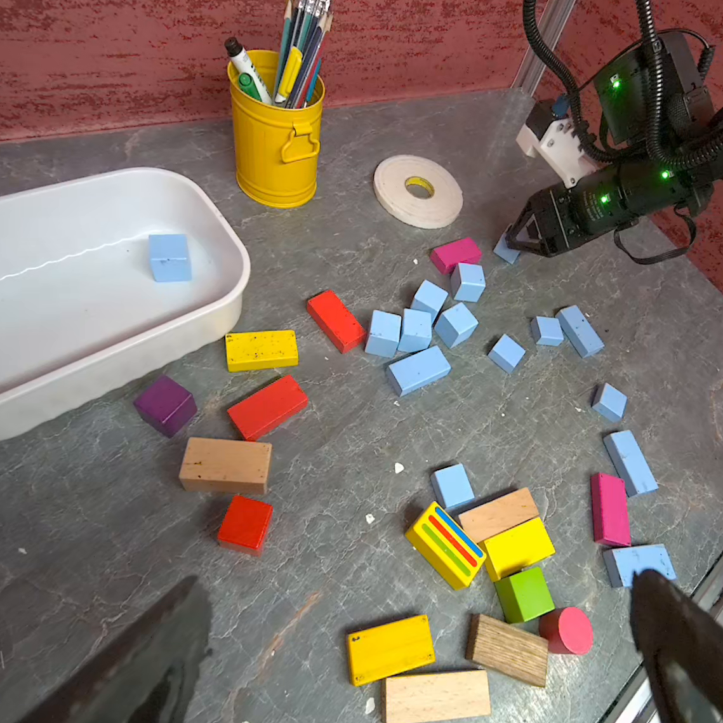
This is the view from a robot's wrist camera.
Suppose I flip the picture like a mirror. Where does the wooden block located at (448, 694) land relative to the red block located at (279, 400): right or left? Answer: left
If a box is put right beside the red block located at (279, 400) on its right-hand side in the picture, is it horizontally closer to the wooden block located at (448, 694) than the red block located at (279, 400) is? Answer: yes
